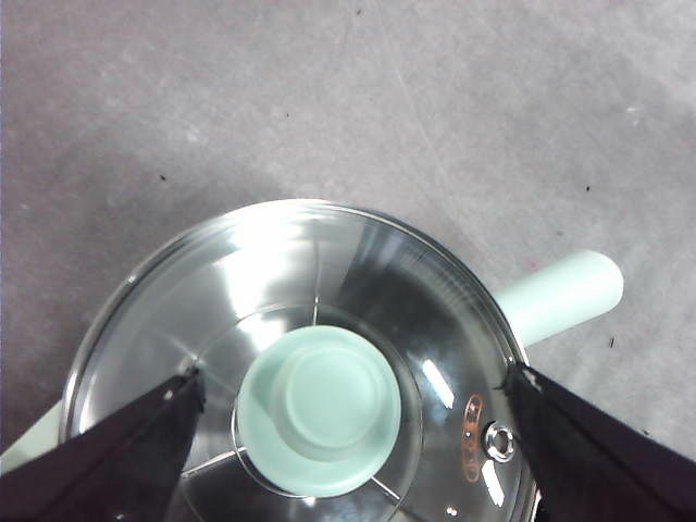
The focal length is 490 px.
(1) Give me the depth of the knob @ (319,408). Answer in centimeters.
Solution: 12.8 centimeters, roughly.
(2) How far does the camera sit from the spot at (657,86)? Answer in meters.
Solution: The spot at (657,86) sits about 0.456 meters away.
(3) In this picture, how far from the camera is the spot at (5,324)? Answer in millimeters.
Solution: 294 millimeters from the camera.
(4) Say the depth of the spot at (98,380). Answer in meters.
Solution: Estimated at 0.159 meters.
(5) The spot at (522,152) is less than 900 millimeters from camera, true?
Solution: Yes
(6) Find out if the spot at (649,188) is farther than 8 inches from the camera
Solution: Yes
